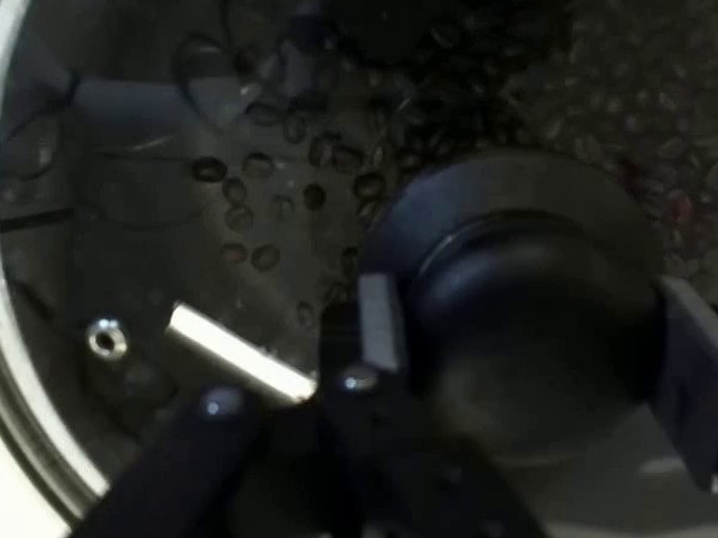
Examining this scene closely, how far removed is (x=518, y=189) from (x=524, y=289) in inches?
0.91

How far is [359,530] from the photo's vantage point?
0.12 meters

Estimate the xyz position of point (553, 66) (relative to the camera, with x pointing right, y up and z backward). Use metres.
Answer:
(0.064, 0.067, -0.290)

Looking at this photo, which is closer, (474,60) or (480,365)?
(480,365)

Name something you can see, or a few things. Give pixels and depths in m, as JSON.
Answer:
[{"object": "knob", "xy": [536, 327], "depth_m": 0.157}]

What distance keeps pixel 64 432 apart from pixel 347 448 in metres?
0.14

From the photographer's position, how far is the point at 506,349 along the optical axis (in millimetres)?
158

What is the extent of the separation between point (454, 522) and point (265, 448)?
0.03 meters

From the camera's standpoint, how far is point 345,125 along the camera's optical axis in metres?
0.30

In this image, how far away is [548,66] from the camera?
29.0 centimetres

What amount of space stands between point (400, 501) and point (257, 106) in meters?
0.22

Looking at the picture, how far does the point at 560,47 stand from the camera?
0.944ft

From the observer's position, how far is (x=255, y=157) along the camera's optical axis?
0.31 meters

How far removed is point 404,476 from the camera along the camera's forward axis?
0.326 feet

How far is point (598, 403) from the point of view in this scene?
0.16 m

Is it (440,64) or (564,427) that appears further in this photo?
(440,64)

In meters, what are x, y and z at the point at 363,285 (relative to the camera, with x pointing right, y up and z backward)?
(0.001, -0.003, -0.161)

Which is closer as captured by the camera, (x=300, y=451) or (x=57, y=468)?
(x=300, y=451)
